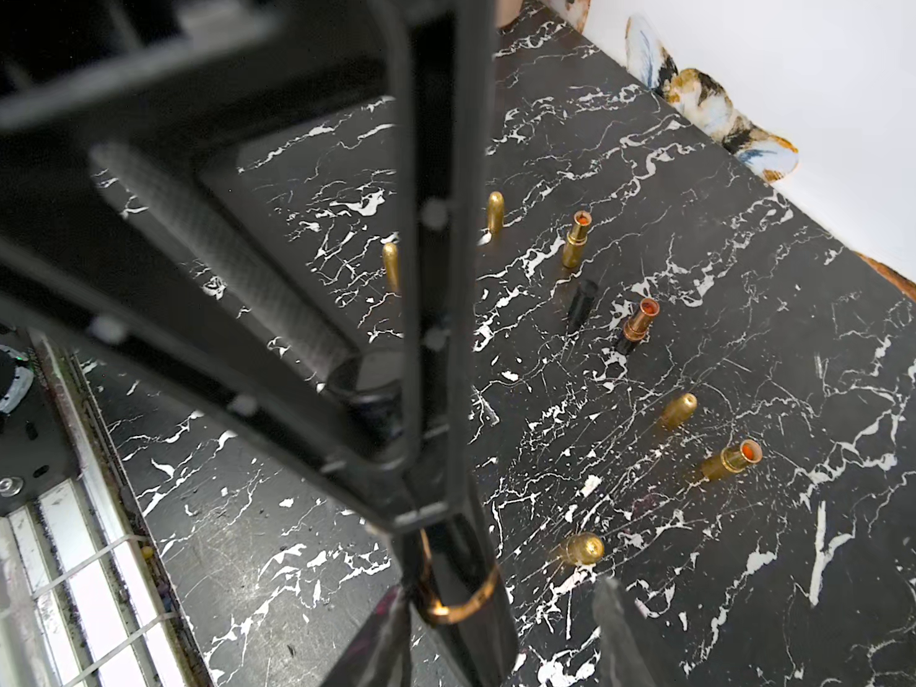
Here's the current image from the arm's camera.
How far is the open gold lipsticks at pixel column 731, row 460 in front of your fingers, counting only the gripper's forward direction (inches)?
7.8 in
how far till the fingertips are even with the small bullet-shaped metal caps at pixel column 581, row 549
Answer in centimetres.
13.0 cm
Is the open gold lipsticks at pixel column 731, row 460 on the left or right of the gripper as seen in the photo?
right
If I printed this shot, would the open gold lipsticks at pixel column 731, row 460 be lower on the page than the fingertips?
nope
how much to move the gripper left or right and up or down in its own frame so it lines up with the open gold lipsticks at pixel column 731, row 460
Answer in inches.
right by 6.8 in / down by 4.7 in
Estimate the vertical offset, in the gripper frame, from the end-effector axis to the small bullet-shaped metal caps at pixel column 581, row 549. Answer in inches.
down by 5.2 in
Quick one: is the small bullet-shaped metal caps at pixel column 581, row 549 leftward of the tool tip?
nope
